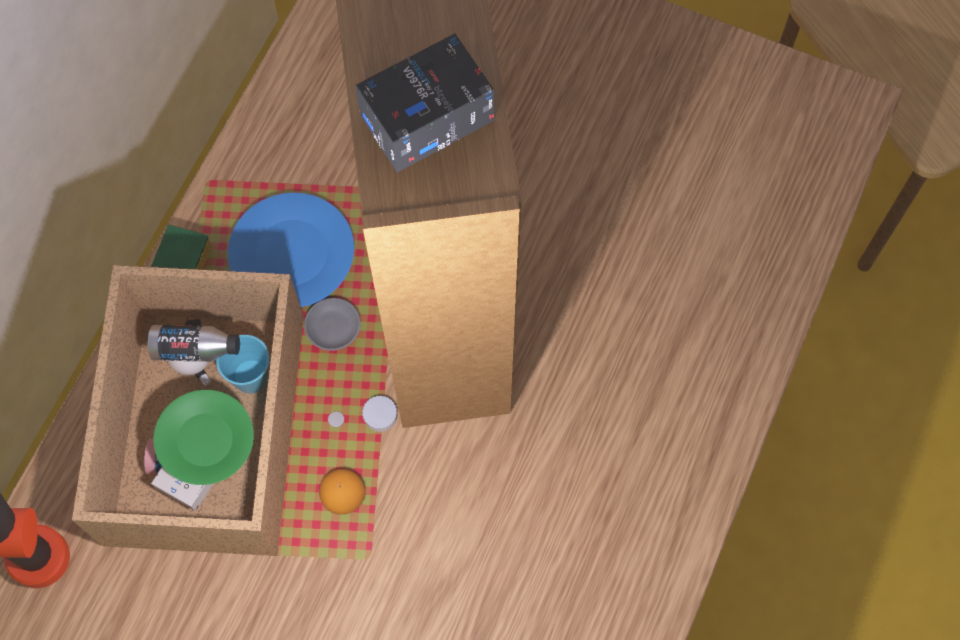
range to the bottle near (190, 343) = 6.9 ft
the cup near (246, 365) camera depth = 7.3 ft
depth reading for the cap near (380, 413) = 7.2 ft
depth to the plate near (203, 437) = 6.9 ft
